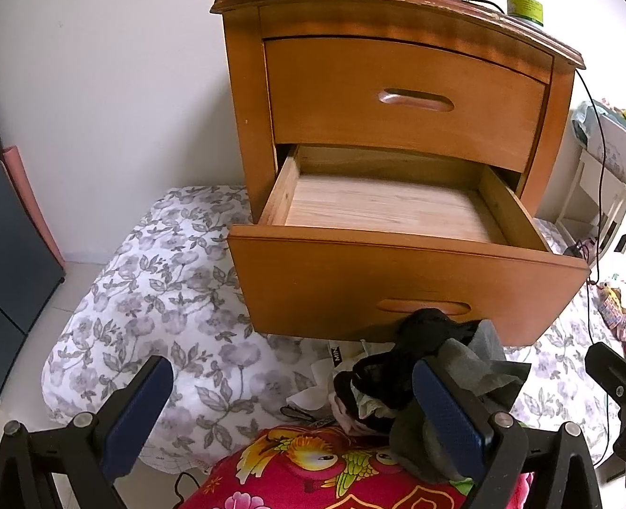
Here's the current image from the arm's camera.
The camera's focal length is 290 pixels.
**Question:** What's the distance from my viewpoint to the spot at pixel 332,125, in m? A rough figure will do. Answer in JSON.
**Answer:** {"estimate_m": 0.35}

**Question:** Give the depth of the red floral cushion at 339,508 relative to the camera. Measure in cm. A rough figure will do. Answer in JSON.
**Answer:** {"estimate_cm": 15}

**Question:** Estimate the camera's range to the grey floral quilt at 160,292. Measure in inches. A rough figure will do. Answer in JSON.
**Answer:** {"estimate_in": 21}

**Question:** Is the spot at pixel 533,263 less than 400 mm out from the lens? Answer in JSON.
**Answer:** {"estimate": true}

